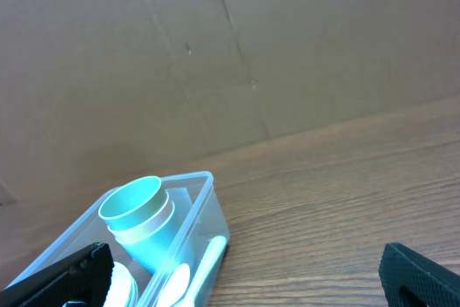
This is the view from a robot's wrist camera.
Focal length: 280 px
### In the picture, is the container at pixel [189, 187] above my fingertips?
Yes.

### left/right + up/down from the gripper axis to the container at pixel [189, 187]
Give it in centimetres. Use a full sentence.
It's 7.2 cm left and 12.3 cm down in the gripper's frame.

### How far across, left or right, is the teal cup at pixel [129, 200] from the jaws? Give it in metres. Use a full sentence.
For the fingers to line up with the teal cup at pixel [129, 200], the hand should shift 0.139 m left.

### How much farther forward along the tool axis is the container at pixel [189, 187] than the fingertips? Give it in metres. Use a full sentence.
The forward distance from the fingertips along the approach axis to the container at pixel [189, 187] is 0.253 m.

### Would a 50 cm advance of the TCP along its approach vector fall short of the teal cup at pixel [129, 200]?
No

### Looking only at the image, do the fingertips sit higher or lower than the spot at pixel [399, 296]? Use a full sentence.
The fingertips are higher in the image.

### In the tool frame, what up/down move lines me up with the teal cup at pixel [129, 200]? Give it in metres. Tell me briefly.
The gripper should go 0.120 m down.

